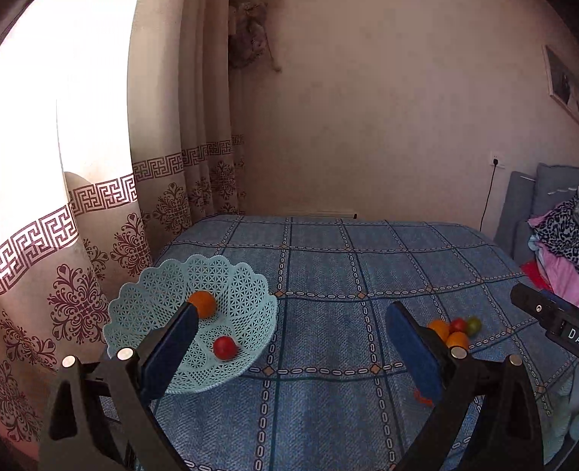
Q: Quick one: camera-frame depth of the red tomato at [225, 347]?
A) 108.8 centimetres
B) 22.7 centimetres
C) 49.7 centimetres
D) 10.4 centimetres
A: B)
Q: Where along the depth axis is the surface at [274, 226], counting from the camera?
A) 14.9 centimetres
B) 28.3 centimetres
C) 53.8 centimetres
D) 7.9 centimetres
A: C)
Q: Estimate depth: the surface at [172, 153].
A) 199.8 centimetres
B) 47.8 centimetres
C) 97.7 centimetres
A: B)
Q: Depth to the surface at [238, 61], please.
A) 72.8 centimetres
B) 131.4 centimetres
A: A)
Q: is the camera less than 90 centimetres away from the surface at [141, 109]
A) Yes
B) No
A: A)
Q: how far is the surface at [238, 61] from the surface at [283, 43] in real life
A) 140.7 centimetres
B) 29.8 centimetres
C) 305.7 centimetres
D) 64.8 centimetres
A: B)
